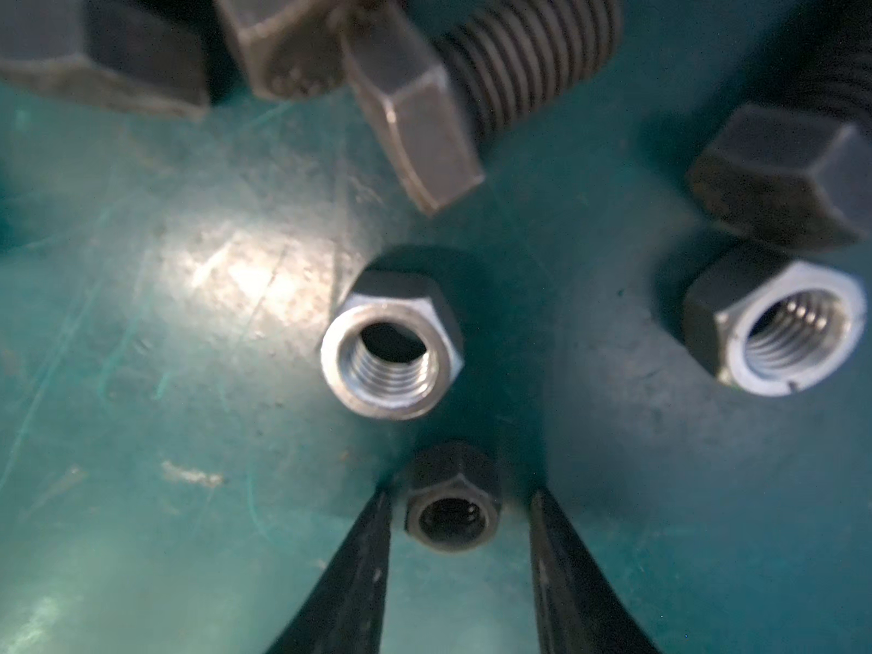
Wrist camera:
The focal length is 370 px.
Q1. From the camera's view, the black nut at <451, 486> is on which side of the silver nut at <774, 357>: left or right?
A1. left

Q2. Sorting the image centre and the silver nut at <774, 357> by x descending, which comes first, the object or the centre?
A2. the object

